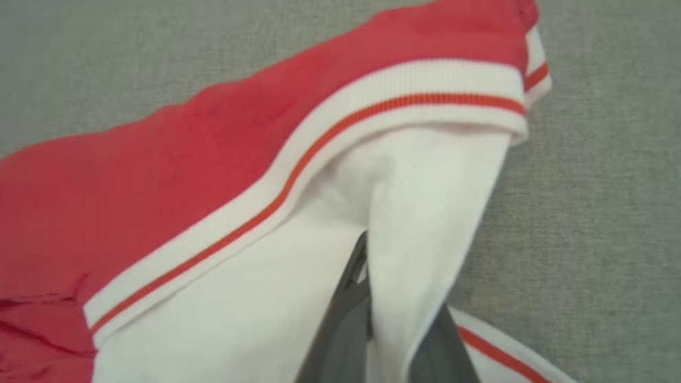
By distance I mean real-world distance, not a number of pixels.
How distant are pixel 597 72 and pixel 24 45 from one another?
13.10 inches

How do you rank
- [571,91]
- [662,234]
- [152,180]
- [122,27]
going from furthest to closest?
[122,27], [152,180], [571,91], [662,234]

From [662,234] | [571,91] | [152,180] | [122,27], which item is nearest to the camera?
[662,234]

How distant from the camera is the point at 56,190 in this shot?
0.175m

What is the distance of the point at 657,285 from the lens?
105mm

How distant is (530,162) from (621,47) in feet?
0.231

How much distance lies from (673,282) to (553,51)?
10.4cm

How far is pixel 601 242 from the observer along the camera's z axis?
0.113 m

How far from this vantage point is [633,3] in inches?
5.64

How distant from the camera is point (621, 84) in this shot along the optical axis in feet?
0.430

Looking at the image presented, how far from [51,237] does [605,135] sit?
0.820ft

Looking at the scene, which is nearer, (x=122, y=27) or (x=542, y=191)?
(x=542, y=191)

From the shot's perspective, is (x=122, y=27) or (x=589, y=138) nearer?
(x=589, y=138)

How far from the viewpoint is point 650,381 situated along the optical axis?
3.83 inches

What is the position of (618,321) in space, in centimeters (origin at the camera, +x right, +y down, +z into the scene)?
(9.6, 4.5, 10.5)

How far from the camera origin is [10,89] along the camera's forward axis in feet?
0.722

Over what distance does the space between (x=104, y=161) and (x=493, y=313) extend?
193 mm

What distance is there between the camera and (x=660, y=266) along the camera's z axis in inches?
4.20

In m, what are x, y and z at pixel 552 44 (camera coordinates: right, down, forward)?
(0.094, -0.066, 0.144)

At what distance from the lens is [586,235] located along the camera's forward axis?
115 millimetres

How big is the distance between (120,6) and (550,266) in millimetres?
275

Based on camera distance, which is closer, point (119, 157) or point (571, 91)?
point (571, 91)

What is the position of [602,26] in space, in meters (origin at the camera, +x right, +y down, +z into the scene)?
(0.117, -0.075, 0.142)
